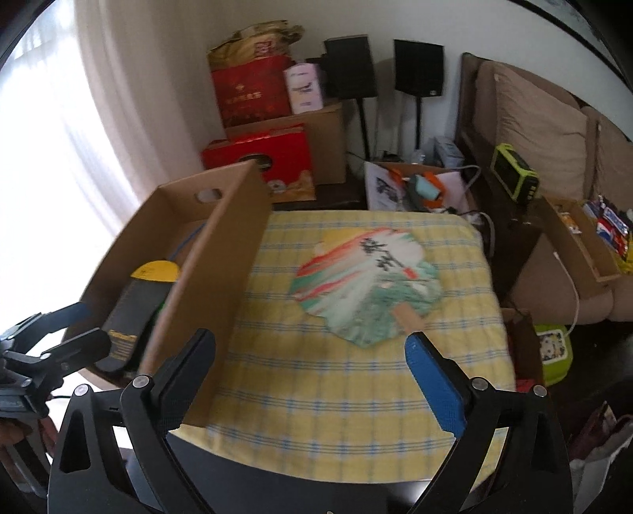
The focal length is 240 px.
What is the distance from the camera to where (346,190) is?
0.790 meters

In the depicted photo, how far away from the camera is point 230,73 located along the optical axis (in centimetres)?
55.0

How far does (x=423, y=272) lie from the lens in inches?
12.06

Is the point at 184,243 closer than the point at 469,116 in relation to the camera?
Yes

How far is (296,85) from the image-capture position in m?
0.601

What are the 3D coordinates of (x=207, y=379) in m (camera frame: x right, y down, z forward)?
(-0.118, 0.134, 0.237)

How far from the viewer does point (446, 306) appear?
0.277 meters

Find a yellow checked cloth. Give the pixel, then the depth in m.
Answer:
[316,375], 0.251 m

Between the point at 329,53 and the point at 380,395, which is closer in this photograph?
the point at 380,395

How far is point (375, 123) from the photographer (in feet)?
3.077

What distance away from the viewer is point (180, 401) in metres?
0.067

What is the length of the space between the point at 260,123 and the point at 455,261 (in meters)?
0.664

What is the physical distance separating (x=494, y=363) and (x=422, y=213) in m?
0.280

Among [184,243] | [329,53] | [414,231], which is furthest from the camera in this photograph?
[329,53]

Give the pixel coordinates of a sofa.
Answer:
[545, 131]

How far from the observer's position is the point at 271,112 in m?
0.650

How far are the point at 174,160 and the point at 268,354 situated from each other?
1.727ft

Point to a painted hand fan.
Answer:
(367, 288)

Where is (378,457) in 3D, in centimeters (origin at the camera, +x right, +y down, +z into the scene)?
(6.7, 19.4, 17.7)

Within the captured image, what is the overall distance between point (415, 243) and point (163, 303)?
15.07 inches

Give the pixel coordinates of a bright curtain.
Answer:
(94, 119)
